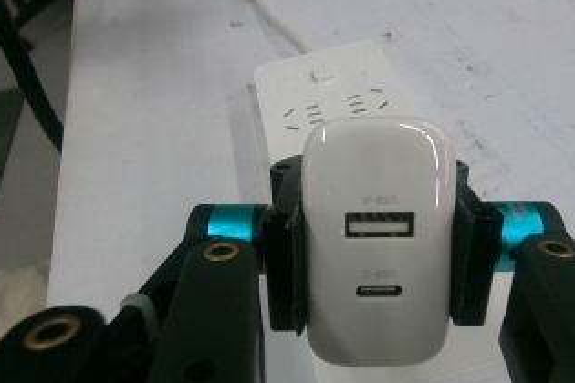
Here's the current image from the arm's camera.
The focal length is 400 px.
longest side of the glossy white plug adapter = 2.4in
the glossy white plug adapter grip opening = 1.3in
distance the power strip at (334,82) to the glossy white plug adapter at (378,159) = 6.8in
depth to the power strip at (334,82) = 9.7in
